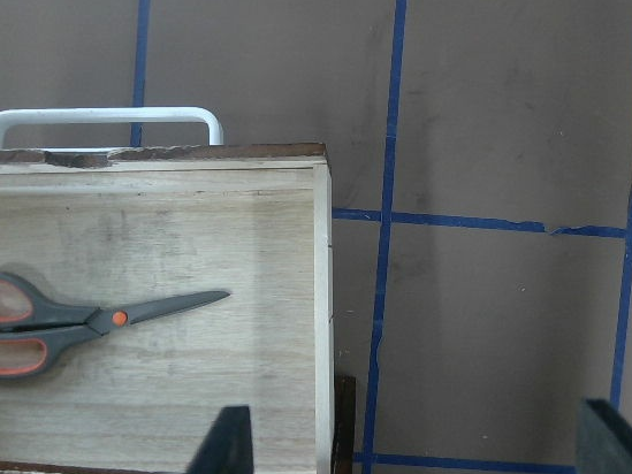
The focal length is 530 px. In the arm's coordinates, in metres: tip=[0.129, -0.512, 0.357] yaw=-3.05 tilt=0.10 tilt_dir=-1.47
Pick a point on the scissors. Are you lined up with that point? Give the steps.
Scissors: at (39, 327)
Spot straight below the gripper: (385, 281)
Offset right in the image: about -0.252 m
Offset up in the image: about -0.014 m
Image right, in the arm's axes = (cos(yaw), sin(yaw)) = (cos(-3.05), sin(-3.05)) = (-0.996, -0.091)
Image up, in the arm's axes = (-sin(yaw), cos(yaw)) = (0.091, -0.996)
Move = offset right * image right + offset up * image up = -0.252 * (-0.996, -0.091) + (-0.014) * (0.091, -0.996) = (0.250, 0.037) m
Target = tip + move = (0.129, -0.512) + (0.250, 0.037) = (0.379, -0.475) m
Length of the move = sqrt(0.250^2 + 0.037^2) = 0.253 m
Lined up (within 0.02 m)? 0.253 >= 0.02, so no
